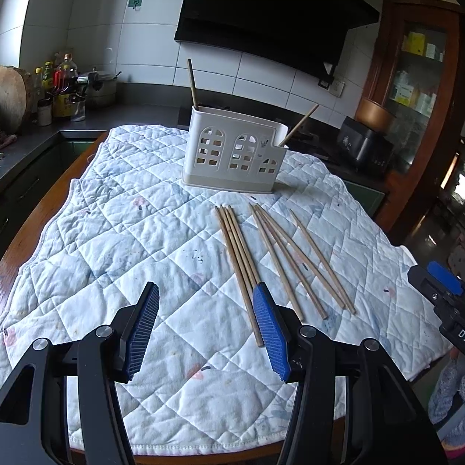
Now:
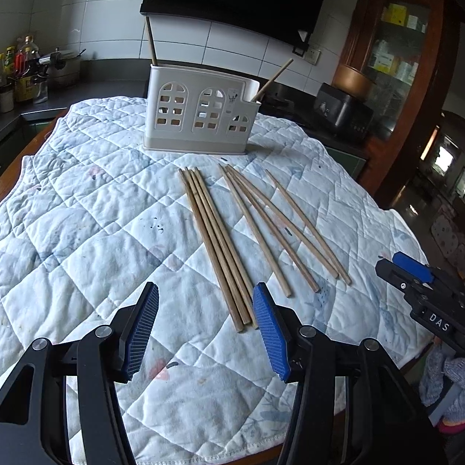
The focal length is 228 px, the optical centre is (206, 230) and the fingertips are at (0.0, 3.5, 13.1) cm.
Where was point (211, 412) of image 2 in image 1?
[233, 407]
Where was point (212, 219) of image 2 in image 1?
[242, 253]
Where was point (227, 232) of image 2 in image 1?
[254, 265]
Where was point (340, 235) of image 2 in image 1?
[350, 271]
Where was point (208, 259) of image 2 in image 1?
[238, 287]
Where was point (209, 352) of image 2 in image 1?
[235, 361]
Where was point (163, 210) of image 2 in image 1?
[202, 244]
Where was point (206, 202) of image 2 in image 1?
[238, 239]
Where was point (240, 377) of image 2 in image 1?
[257, 381]
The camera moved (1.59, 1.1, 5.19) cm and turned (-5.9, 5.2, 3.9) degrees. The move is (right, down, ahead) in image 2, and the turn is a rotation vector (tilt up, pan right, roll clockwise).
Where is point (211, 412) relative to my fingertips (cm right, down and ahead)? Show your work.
Match in image 1: (233, 407)
Lens distortion: too large to triangulate
Estimated depth ≈ 12.4 cm
Right of the camera ≈ 0.4 cm
Down from the camera ≈ 13.1 cm
Offset = (right, down, depth) − fingertips = (0.4, 13.1, 12.4) − (0.0, 3.5, 13.1) = (0.4, 9.6, -0.7) cm
Between the fingers? no
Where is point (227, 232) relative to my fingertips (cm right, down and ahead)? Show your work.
Match in image 1: (254, 265)
Lens distortion: small
Corrected for the turn = (254, 265) rotated by (5.9, -5.2, -3.9) degrees = (234, 238)
Parallax in x = 234 − 227 = 7 px, too small to triangulate
Estimated depth ≈ 25.9 cm
Right of the camera = (x − centre x) × depth ÷ focal length = (227 − 206) × 25.9 ÷ 228 = 2.4 cm
Down from the camera = (y − centre y) × depth ÷ focal length = (232 − 230) × 25.9 ÷ 228 = 0.2 cm
Offset = (right, down, depth) − fingertips = (2.4, 0.2, 25.9) − (0.0, 3.5, 13.1) = (2.4, -3.3, 12.8) cm
Between the fingers? no
